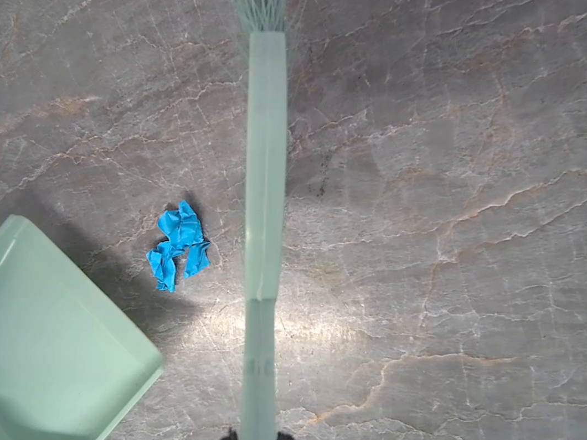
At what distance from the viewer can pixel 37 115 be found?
25.0 cm

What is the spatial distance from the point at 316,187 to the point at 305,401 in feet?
0.477

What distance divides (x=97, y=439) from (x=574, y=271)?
12.08 inches

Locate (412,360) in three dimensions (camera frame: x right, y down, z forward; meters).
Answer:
(0.078, 0.089, 0.256)

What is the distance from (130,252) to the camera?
26.0 cm

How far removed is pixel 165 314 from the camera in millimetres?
266

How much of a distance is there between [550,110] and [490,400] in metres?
0.171

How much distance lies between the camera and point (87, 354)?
0.794 ft

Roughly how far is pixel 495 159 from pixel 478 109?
0.094 feet

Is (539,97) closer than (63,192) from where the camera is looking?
Yes

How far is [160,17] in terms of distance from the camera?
234 mm

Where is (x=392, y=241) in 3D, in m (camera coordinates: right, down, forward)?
(0.061, 0.014, 0.245)

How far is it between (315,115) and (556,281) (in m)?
0.172

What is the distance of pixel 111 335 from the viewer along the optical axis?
240mm

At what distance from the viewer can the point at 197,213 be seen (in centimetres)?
25.1

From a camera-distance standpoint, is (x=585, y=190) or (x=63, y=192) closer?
(x=585, y=190)

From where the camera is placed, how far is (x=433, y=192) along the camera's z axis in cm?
23.8

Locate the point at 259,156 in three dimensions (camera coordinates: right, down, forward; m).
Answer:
(-0.009, -0.014, 0.091)

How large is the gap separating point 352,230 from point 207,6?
157 mm

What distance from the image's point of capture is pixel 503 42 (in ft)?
0.733
